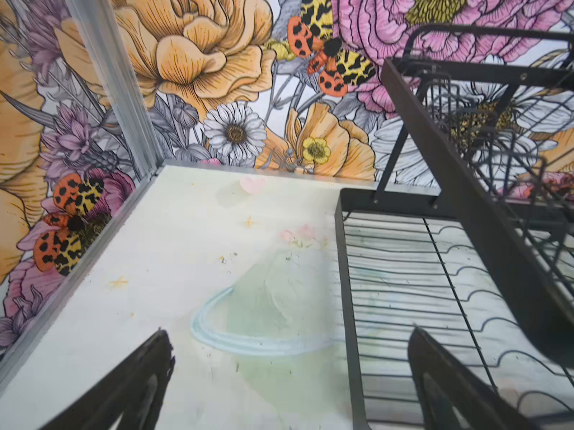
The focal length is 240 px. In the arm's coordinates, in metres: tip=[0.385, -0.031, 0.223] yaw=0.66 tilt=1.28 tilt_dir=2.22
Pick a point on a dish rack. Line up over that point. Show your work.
Dish rack: pixel (508, 272)
Spot straight below the gripper: (275, 429)
Offset right in the image: about 0.081 m
Offset up in the image: about 0.016 m
Image right, in the arm's axes = (cos(yaw), sin(yaw)) = (cos(0.66), sin(0.66)) = (0.790, 0.613)
Image up, in the arm's axes = (-sin(yaw), cos(yaw)) = (-0.613, 0.790)
Move = offset right * image right + offset up * image up = 0.081 * (0.790, 0.613) + 0.016 * (-0.613, 0.790) = (0.054, 0.062) m
Target = tip + move = (0.385, -0.031) + (0.054, 0.062) = (0.439, 0.031) m
Length of the move = sqrt(0.054^2 + 0.062^2) = 0.082 m
Lined up already (within 0.02 m)? 0.082 >= 0.02, so no
